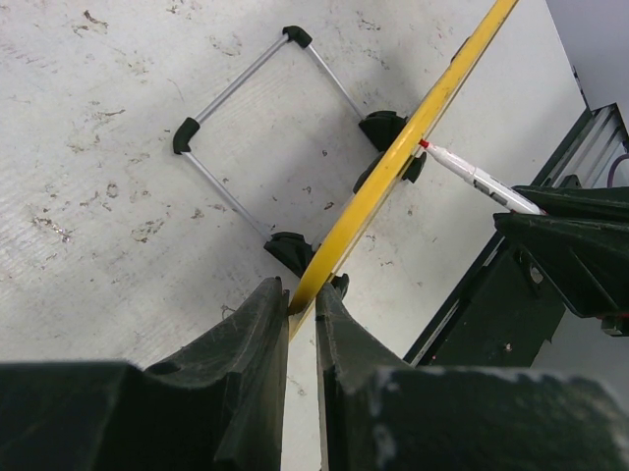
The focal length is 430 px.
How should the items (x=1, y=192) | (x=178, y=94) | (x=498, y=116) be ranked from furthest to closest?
(x=498, y=116) > (x=178, y=94) > (x=1, y=192)

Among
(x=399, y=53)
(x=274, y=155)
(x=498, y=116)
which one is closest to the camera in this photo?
(x=274, y=155)

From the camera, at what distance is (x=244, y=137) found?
31.9 centimetres

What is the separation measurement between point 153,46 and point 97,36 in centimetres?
3.4

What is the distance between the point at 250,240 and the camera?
31.4 cm

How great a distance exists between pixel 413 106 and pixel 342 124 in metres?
0.10

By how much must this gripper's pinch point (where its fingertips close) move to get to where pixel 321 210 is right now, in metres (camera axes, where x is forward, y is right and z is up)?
(0.203, 0.011, 0.039)

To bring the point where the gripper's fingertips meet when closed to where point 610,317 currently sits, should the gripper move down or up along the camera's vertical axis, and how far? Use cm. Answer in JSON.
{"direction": "down", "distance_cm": 2.9}

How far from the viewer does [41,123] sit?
246 mm

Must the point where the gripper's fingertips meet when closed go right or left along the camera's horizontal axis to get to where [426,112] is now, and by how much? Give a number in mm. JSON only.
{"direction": "right", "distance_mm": 38}

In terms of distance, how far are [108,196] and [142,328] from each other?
3.34 inches

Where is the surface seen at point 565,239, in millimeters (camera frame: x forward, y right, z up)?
(226, 134, -2)

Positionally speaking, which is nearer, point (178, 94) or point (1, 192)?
point (1, 192)

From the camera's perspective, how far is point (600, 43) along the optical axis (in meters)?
0.65

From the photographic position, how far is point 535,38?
58.0 centimetres

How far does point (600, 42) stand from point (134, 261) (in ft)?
2.44

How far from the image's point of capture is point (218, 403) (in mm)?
51

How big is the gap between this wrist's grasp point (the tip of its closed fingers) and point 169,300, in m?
0.16

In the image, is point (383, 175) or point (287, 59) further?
point (287, 59)

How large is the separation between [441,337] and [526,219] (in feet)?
0.74

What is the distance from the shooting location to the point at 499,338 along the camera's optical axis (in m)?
0.47

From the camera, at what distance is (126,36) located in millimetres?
278

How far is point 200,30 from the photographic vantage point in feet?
1.01

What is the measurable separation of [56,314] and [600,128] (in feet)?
2.54

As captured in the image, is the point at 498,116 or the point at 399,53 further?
the point at 498,116

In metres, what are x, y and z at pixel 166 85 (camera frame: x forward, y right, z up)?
(0.289, -0.101, 0.102)

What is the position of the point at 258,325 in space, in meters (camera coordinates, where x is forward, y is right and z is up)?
(0.100, -0.013, -0.021)
